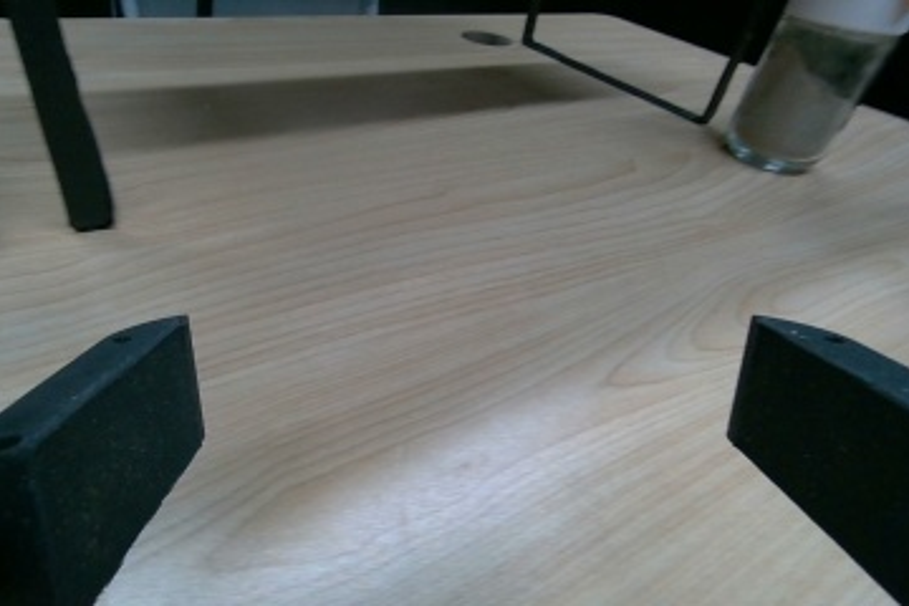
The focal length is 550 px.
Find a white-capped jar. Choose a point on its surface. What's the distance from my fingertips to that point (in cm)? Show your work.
Where the fingertips would meet: pixel (455, 340), depth ≈ 11.4 cm
White-capped jar: pixel (801, 87), depth ≈ 34.5 cm
Forward = object depth − fingertip depth = 34.5 − 11.4 = 23.1 cm
Right of the fingertips ≈ 23.9 cm
Down from the fingertips ≈ -14.5 cm
Distance = √(forward² + right² + down²) = √(23.1² + 23.9² + (-14.5)²) = 36.3 cm
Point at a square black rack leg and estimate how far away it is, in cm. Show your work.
Pixel: (64, 124)
Edges: (38, 120), (84, 106)
Apparent size = √((84 − 38)² + (120 − 106)²) = 48 px
Actual size ≈ 1.6 cm
Distance from the camera = focal length × actual size / apparent size = 550 × 1.6 / 48 = 18.3 cm
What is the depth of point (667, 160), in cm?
36.8
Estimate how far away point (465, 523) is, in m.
0.140
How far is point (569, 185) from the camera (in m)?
0.312
